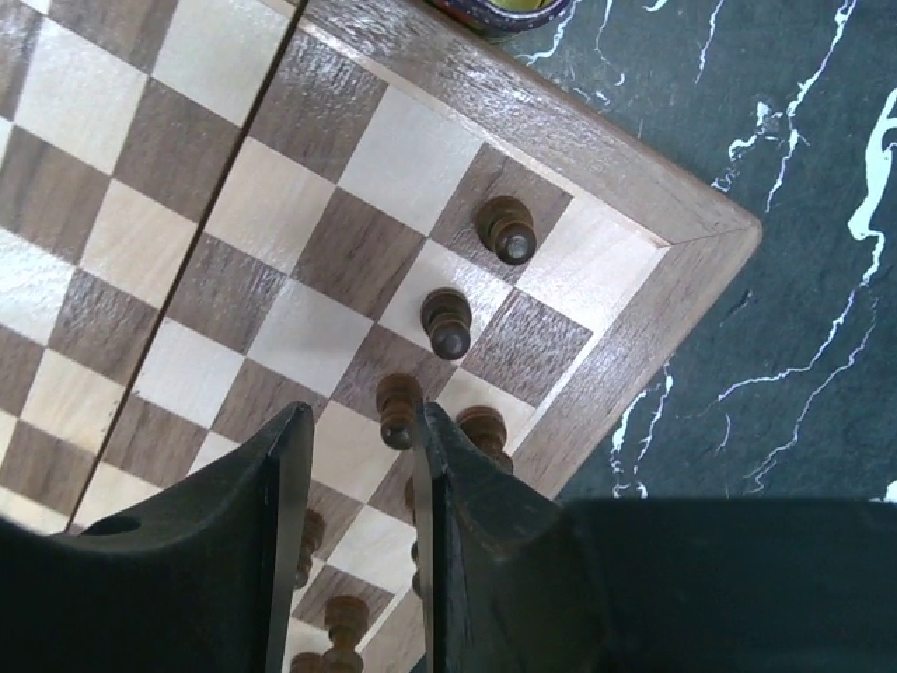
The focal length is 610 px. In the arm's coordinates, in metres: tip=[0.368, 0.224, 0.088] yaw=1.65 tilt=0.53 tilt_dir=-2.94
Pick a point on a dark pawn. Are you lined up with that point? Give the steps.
Dark pawn: pixel (444, 314)
Going straight down, the gripper lands at: (373, 351)
Error right in the picture ≈ 0.022 m
Error up in the picture ≈ 0.018 m
Picture right, in the arm's axes = (cos(yaw), sin(yaw)) = (cos(1.65), sin(1.65)) = (-0.079, 0.997)
Picture up, in the arm's axes = (-sin(yaw), cos(yaw)) = (-0.997, -0.079)
Move = error right × picture right + error up × picture up = 0.022 × (-0.079, 0.997) + 0.018 × (-0.997, -0.079) = (-0.020, 0.021) m
Target = tip + move = (0.368, 0.224) + (-0.020, 0.021) = (0.348, 0.245) m
Length of the move = √((-0.020)² + 0.021²) = 0.029 m
Lined up (within 0.02 m)? 0.029 ≥ 0.02, so no
